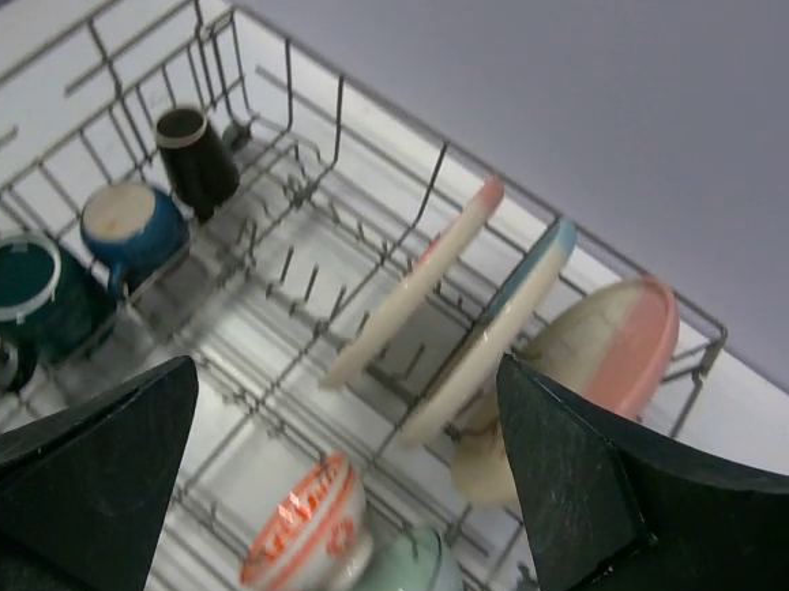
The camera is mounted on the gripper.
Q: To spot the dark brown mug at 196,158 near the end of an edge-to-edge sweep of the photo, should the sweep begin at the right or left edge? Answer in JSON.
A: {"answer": "right"}
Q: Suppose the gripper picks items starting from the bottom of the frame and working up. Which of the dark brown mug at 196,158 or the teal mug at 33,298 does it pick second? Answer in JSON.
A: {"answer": "the dark brown mug"}
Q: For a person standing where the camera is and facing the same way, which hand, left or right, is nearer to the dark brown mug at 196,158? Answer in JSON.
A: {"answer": "left"}
